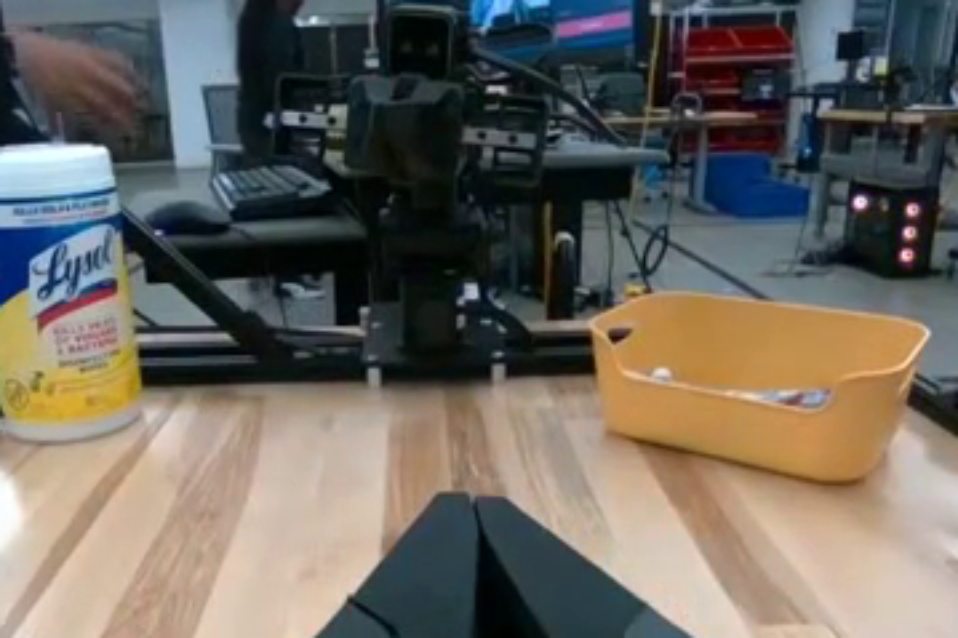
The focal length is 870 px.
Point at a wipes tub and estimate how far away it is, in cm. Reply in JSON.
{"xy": [49, 286], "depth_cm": 61.4}
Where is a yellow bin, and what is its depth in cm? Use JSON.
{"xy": [764, 420], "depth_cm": 54.8}
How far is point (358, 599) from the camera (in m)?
0.075
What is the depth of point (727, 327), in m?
0.681
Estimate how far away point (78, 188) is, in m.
0.611
